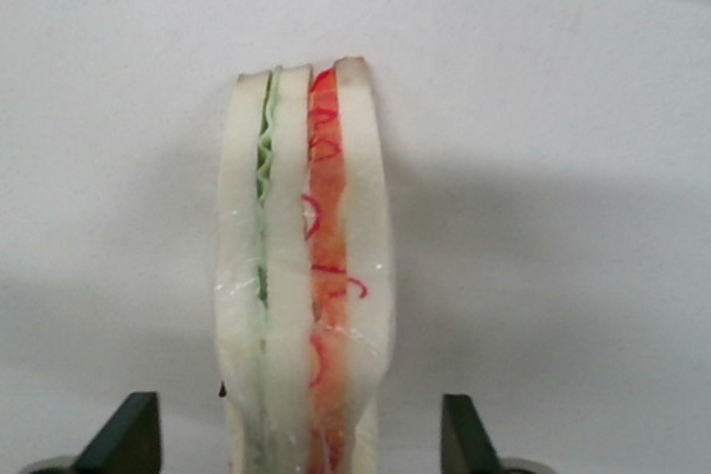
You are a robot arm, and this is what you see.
Q: Up or down from the gripper's aim in the wrist cam: how far to the cream tray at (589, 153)?
A: That's 68 millimeters up, gripper frame.
Q: On which side, left or right, of the fingers is the cream tray?
A: The answer is right.
Q: What forward distance along the gripper's axis separates the fingertips from the cream tray?
A: I'd say 66 millimeters.
Q: Going by the picture from the wrist, should the gripper shift up or shift down to point at the sandwich?
A: Shift up.
